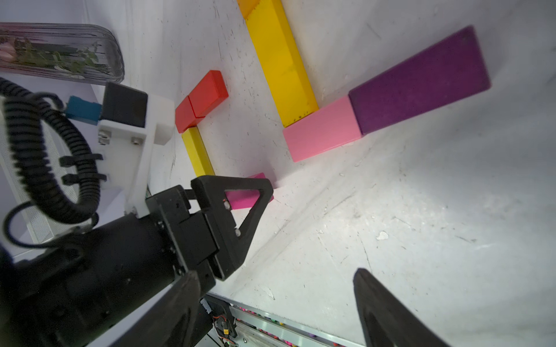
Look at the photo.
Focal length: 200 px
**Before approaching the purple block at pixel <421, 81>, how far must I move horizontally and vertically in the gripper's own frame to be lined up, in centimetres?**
right by 7.6 centimeters, up by 8.1 centimeters

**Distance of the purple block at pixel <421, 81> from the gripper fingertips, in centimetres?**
roughly 12.2 centimeters

